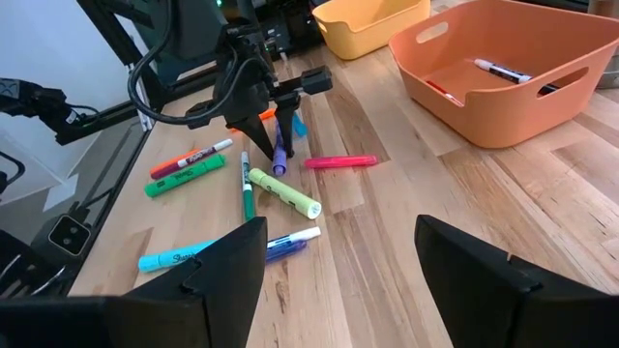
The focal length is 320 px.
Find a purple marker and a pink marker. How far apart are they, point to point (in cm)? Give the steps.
Purple marker: at (278, 153), depth ≈ 40.8 cm
Pink marker: at (340, 160), depth ≈ 36.8 cm
Difference in the image plane ≈ 7.9 cm
Depth difference = 40.8 − 36.8 = 4.0 cm
Total distance = √(difference in the image plane² + depth difference²) = √(7.9² + 4.0²) = 8.9 cm
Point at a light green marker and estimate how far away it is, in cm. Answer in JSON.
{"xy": [308, 207], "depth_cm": 32.1}
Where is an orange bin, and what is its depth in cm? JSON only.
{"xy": [548, 43], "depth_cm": 34.1}
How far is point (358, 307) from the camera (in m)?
0.245
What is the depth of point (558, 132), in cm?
30.5
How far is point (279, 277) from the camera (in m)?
0.289
